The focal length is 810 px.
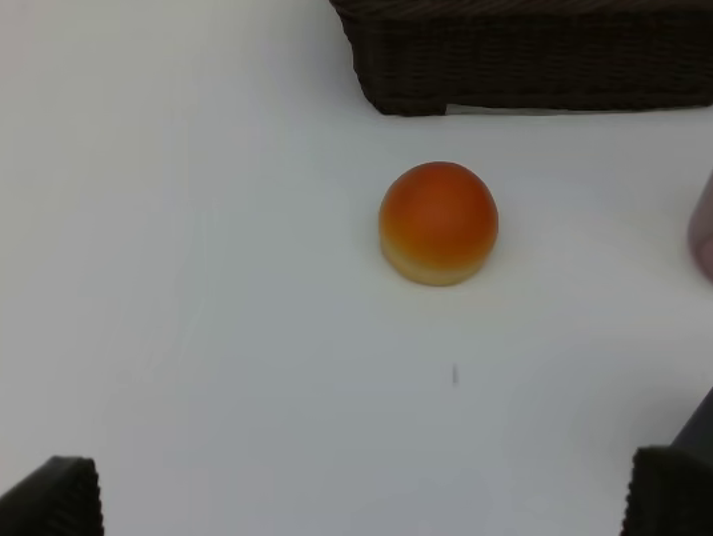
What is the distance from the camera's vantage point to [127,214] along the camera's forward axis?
478 mm

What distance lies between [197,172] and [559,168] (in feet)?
0.735

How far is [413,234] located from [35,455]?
0.219 meters

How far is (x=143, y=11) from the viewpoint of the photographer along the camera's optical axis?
589mm

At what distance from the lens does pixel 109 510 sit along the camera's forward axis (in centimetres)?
37.4

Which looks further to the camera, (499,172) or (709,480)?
(499,172)

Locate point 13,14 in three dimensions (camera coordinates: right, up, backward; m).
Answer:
(-0.245, 0.181, -0.582)

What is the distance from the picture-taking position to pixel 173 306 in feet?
1.448

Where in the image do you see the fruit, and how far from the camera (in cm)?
(439,223), 42.6 cm

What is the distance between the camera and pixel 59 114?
525mm

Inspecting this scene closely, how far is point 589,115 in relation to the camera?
1.756 feet

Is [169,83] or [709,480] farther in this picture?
[169,83]

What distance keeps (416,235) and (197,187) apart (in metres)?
0.147

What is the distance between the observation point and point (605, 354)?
43.2cm

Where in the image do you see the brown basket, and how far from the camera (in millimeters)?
[547, 63], 488 millimeters

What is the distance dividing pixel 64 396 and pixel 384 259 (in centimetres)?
18.7

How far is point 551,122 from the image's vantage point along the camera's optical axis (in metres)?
0.531

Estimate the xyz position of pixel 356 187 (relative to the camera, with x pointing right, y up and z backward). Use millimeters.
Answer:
(0, 49, -496)

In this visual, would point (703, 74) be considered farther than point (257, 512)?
Yes
